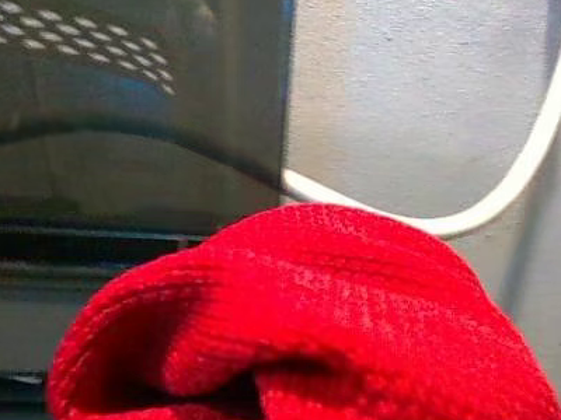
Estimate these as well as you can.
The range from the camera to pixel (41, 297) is three hundred forty millimetres.
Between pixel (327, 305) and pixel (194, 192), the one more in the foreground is pixel (327, 305).
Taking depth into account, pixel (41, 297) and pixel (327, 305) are three hundred eighteen millimetres apart.
